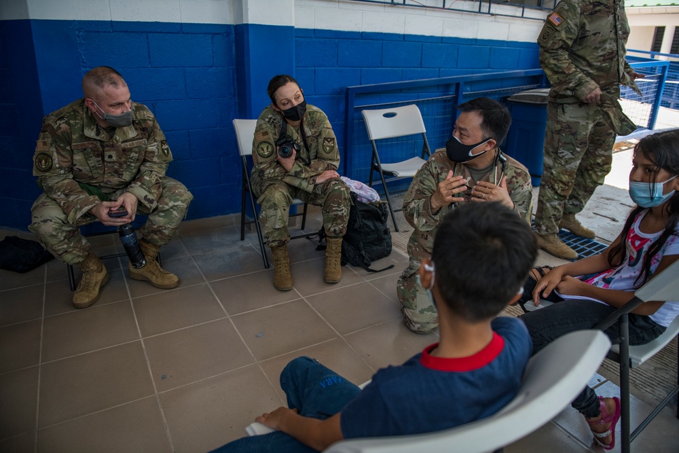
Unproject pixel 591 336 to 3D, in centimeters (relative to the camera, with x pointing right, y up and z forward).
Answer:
(46, -20, 87)

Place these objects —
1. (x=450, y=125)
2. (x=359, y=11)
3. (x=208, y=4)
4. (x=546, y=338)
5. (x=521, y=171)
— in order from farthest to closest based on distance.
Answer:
1. (x=450, y=125)
2. (x=359, y=11)
3. (x=208, y=4)
4. (x=521, y=171)
5. (x=546, y=338)

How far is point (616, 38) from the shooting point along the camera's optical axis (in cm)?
307

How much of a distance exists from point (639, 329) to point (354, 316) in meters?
1.37

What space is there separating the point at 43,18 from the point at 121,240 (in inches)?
52.7

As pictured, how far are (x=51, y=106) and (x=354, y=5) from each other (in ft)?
7.54

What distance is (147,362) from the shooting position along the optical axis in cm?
218

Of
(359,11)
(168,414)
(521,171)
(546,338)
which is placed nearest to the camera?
(546,338)

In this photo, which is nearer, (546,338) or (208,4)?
(546,338)

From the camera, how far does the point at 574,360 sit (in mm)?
818

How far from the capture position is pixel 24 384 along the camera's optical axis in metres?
2.02

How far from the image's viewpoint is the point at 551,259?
322 centimetres

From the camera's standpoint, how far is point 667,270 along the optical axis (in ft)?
4.06

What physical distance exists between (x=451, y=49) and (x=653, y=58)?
6.08 meters

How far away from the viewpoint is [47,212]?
2.53 meters

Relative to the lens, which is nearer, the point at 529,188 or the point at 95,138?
the point at 529,188

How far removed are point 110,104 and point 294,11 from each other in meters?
1.58

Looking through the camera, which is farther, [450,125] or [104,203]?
[450,125]

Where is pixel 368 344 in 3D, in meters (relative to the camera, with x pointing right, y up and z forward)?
(0.14, -0.58, 2.31)

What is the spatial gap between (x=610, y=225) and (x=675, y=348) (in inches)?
67.7

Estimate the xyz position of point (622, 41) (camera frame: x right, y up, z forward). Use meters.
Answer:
(1.87, 1.22, 3.12)

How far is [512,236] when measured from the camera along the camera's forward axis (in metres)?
0.92

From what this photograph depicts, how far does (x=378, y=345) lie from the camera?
2.31 metres
